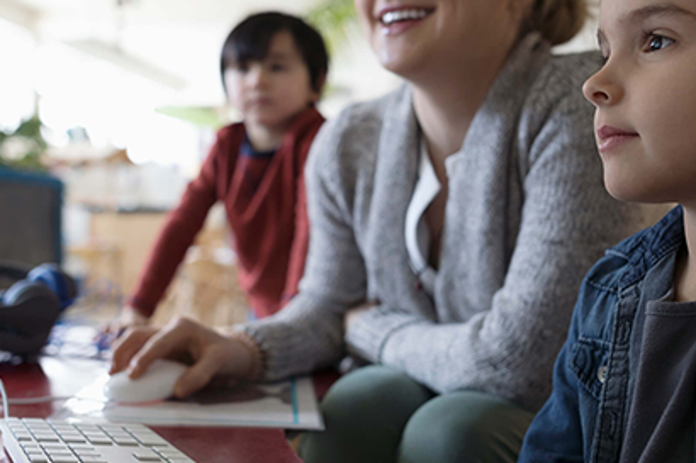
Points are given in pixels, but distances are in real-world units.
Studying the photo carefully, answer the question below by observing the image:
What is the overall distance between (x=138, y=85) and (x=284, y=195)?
8411 mm

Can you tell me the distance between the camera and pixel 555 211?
932 mm

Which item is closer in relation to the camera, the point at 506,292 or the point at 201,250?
the point at 506,292

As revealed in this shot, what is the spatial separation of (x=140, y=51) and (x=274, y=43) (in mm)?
8278

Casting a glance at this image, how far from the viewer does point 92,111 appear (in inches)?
364

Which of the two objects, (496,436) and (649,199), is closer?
(649,199)

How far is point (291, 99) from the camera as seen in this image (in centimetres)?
201

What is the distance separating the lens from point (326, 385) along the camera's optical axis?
3.32 feet

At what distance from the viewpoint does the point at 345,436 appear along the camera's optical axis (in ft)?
2.94

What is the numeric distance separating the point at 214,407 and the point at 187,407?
3 cm

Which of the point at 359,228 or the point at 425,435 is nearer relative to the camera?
the point at 425,435

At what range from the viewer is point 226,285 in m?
4.39

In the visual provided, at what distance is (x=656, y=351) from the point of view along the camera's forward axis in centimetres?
64

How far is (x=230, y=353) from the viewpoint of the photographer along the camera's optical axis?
891 millimetres

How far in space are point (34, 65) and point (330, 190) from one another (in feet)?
25.2

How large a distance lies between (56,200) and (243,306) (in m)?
3.03

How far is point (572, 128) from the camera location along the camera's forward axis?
3.17ft

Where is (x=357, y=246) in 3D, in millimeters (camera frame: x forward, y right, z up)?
(1216, 11, -23)

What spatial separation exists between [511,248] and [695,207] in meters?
0.40

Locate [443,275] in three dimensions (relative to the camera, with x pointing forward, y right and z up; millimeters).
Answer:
(1084, 123, -58)

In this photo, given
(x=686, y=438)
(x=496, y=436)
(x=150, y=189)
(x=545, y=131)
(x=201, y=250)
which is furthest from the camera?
(x=150, y=189)

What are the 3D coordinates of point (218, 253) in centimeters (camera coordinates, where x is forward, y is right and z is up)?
(517, -84, -14)

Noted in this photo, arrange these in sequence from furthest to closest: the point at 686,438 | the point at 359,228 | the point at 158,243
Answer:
the point at 158,243 → the point at 359,228 → the point at 686,438
